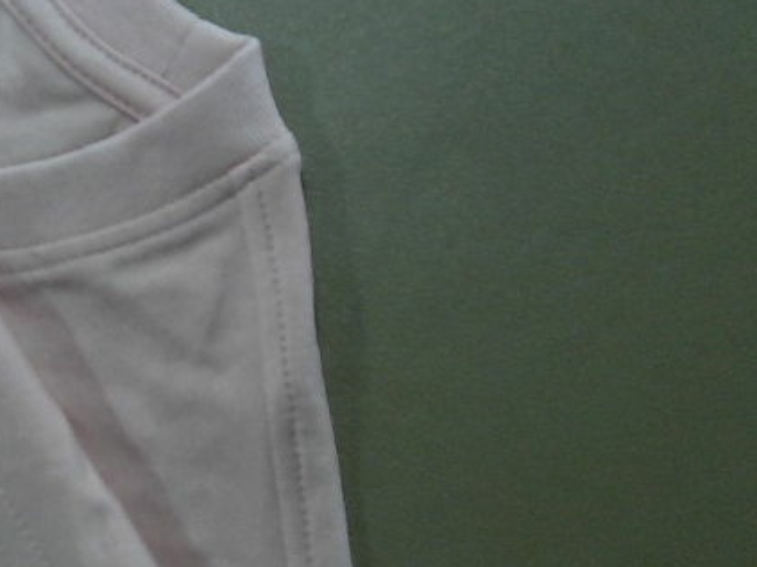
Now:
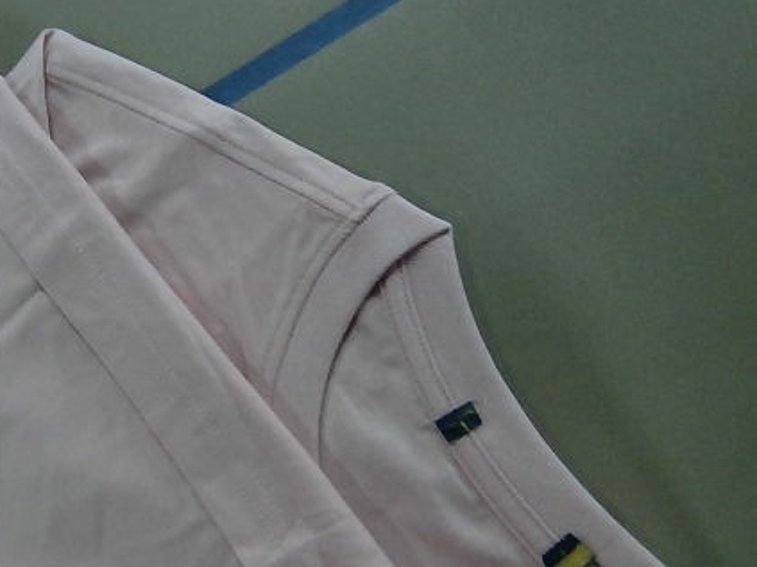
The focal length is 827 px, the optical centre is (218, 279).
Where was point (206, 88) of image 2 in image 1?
out of view
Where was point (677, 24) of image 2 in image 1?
out of view
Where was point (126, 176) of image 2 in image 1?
out of view
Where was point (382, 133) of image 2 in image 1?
out of view
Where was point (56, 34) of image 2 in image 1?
out of view
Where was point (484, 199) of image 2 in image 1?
out of view
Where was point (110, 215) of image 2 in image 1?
out of view
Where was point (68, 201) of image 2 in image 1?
out of view
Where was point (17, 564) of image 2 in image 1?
out of view
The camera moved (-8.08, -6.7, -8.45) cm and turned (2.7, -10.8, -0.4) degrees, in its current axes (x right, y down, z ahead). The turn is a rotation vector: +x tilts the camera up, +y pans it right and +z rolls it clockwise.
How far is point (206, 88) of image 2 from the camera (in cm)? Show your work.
Same point in image 1: out of view, so can't triangulate
Estimated depth ≈ 28.7 cm
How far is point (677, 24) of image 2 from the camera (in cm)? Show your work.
Same point in image 1: out of view, so can't triangulate
Estimated depth ≈ 25.0 cm
